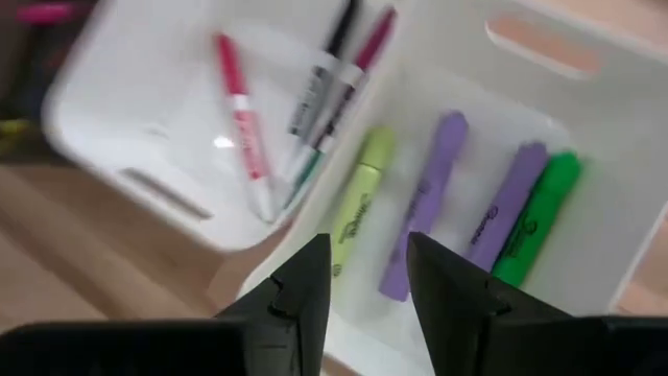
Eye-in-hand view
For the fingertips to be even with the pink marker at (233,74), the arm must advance 6 inches.
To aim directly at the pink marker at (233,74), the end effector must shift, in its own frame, up.
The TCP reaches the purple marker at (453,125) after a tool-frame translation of 2 inches to the right, 1 inch up and 4 inches forward.
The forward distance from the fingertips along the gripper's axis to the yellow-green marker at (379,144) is 5 inches.
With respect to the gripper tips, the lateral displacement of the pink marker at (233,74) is 3 inches to the left.
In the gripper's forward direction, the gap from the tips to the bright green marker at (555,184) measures 3 inches.
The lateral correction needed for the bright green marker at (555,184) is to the right.
